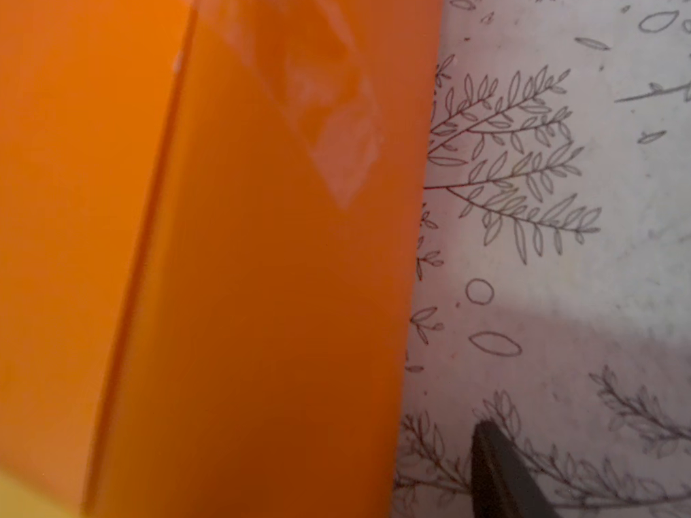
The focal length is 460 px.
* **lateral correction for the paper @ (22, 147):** Left.
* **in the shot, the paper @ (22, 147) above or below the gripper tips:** Above.
